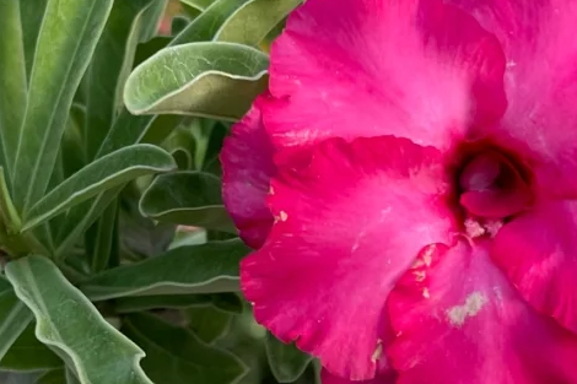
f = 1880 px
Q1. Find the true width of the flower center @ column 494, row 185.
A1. ~1.2 centimetres

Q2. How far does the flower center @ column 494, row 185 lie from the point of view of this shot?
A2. ~28.4 centimetres

